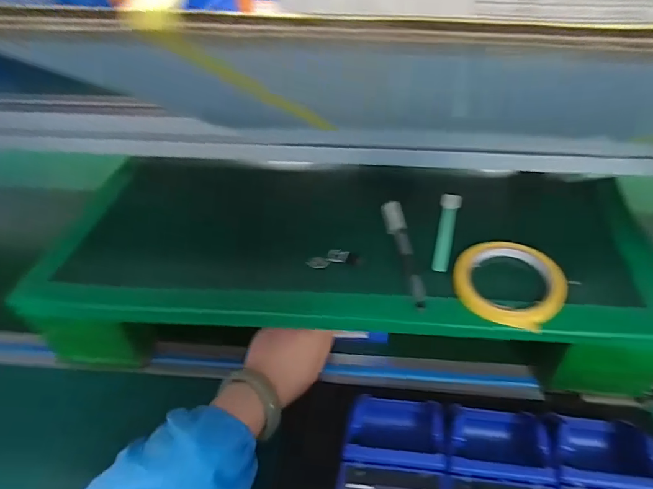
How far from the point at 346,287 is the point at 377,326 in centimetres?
4.8

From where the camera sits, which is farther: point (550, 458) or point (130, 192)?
point (130, 192)

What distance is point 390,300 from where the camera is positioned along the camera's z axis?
382 millimetres

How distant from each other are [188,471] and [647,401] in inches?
16.50

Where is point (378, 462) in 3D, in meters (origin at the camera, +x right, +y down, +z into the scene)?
(0.041, 0.171, 0.319)

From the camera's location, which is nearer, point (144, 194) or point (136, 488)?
point (136, 488)

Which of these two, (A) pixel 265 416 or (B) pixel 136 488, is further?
(A) pixel 265 416

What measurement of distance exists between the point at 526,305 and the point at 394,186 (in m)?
0.201

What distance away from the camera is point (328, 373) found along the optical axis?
451 millimetres

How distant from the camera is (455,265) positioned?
39.0 centimetres

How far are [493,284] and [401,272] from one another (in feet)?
0.847

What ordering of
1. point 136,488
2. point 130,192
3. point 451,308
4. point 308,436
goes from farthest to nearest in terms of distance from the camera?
point 130,192 > point 308,436 > point 451,308 > point 136,488

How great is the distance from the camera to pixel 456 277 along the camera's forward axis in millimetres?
380

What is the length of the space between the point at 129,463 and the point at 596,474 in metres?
0.348

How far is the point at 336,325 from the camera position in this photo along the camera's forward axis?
0.398 metres

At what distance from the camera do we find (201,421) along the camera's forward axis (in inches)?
13.44

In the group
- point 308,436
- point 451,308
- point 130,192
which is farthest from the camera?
point 130,192

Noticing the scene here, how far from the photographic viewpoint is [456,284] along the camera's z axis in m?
0.376

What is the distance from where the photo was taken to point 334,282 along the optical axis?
1.337 ft

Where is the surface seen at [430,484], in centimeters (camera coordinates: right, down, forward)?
(7.9, 18.3, 30.4)

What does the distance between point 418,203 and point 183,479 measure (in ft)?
1.094

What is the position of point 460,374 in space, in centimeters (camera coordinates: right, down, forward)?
(15.0, 14.5, 45.1)

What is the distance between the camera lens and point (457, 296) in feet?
1.211
